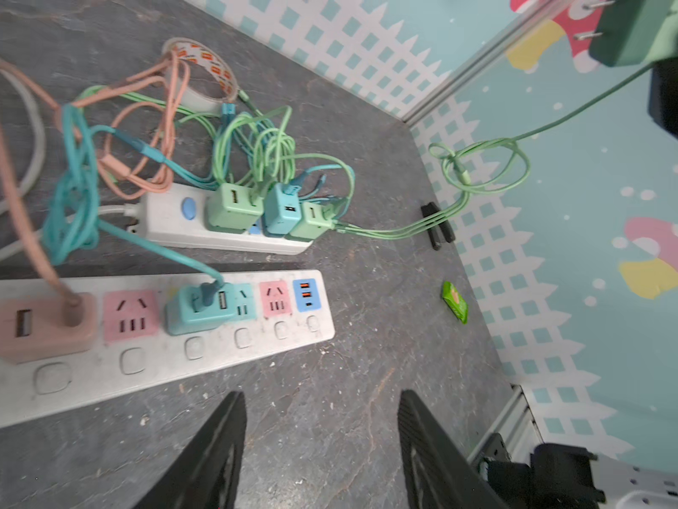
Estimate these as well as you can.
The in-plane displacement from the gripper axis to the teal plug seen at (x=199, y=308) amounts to 78 mm left and 30 mm down.
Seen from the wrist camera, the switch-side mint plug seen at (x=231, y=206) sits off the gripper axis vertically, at 7 mm up.
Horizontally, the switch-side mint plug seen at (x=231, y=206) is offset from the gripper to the left.
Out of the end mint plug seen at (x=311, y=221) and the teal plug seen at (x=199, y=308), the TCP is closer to the teal plug.
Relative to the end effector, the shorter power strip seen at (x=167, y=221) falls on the left.
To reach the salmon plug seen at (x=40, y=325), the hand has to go left.
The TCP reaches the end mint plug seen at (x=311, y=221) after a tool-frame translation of 7 mm left, 26 mm down and 220 mm forward.
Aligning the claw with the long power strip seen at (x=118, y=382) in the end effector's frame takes 132 mm left and 72 mm down.
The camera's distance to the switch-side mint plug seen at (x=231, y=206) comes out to 244 mm.
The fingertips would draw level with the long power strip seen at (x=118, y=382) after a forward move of 67 mm.
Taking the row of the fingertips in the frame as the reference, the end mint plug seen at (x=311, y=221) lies above it.
